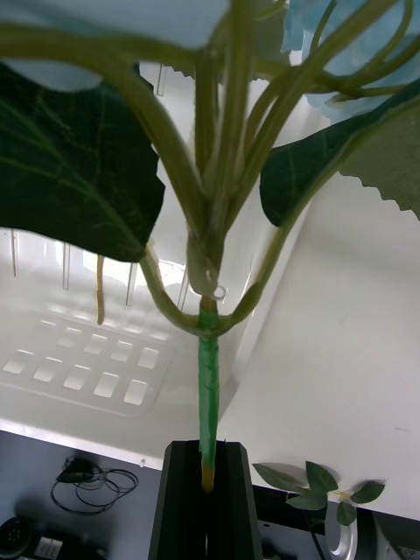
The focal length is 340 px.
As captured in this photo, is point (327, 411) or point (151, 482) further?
point (151, 482)

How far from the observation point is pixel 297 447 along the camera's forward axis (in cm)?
40.5

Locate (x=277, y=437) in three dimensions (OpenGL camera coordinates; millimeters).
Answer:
(82, -186, -401)

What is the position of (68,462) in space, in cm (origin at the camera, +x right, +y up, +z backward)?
(-75.1, -98.3, -183.0)

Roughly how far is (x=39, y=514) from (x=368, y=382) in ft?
8.410

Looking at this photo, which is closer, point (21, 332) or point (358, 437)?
point (21, 332)

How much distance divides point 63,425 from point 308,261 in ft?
0.764

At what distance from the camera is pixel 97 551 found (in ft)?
7.082

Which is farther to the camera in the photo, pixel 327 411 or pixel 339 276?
pixel 327 411

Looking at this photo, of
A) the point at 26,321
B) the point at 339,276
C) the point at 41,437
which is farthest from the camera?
the point at 26,321

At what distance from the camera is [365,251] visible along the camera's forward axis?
0.284 m

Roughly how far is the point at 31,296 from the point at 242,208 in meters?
0.220

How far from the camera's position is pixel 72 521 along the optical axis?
83.74 inches

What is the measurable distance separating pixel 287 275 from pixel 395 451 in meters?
0.265

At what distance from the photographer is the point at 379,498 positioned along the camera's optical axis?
0.433 meters

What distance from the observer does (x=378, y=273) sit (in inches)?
11.50

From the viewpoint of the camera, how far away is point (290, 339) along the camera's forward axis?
13.15 inches

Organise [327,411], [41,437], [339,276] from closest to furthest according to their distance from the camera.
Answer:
[41,437], [339,276], [327,411]

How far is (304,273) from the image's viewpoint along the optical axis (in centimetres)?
30.0

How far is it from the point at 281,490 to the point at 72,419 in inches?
12.51

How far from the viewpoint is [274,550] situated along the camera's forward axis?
1.712 metres

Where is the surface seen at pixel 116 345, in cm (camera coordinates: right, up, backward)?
(-8.7, -6.2, -32.8)

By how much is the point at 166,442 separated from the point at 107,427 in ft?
0.152
